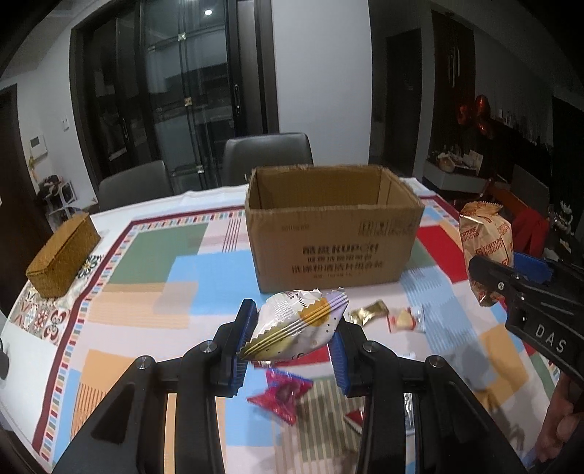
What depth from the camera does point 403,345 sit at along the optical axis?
0.26 metres

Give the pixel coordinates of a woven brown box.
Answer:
(61, 255)

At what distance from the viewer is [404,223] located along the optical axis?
0.869 feet

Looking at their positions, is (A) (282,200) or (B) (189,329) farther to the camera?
(A) (282,200)

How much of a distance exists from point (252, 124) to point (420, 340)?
4.792 ft

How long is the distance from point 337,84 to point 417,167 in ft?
6.02

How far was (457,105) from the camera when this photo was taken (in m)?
1.59

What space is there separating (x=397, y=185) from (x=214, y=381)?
358 mm

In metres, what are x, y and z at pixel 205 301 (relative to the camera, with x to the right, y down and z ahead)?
(-0.135, 0.086, 0.338)

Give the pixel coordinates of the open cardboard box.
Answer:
(332, 240)

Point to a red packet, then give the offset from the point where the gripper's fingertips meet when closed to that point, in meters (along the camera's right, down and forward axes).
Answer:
[283, 395], offset (-0.006, 0.121, 0.070)

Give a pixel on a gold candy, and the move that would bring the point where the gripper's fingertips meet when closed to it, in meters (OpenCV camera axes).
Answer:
(367,311), offset (0.111, 0.056, 0.170)

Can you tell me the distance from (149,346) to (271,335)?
0.30 metres

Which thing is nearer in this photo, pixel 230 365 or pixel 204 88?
pixel 230 365

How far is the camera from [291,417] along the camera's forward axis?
0.18 m

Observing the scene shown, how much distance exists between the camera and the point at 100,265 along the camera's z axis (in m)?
0.42

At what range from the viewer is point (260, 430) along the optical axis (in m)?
0.19

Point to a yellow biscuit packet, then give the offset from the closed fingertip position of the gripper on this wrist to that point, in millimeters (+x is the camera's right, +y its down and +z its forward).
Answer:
(405, 319), offset (167, 68, 150)

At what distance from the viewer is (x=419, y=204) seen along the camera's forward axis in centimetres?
25.9

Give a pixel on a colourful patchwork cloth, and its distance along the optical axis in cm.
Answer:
(145, 291), 35.5 cm

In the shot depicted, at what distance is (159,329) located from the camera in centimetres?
29.3

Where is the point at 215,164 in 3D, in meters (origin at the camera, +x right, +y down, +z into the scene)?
(-0.522, -0.591, 1.462)

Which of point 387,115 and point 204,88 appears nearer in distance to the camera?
point 204,88
